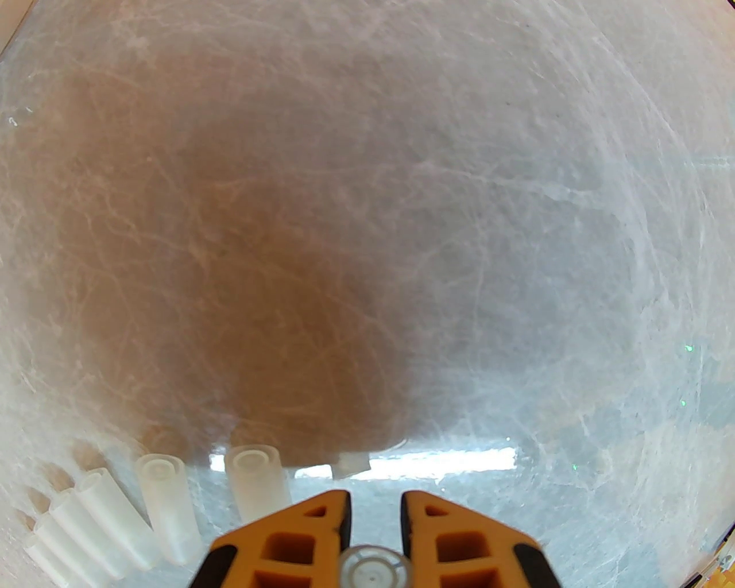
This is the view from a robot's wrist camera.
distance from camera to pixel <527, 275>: 10.2 centimeters.
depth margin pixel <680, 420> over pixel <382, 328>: 3.9 centimeters.
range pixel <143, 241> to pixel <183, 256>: 1.2 centimeters.
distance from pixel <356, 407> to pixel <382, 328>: 2.3 centimeters.
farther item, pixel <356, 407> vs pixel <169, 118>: Pixel <356, 407>.
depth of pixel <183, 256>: 8.5 centimeters.
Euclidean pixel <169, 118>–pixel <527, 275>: 10.4 centimeters.
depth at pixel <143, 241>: 8.3 centimeters.
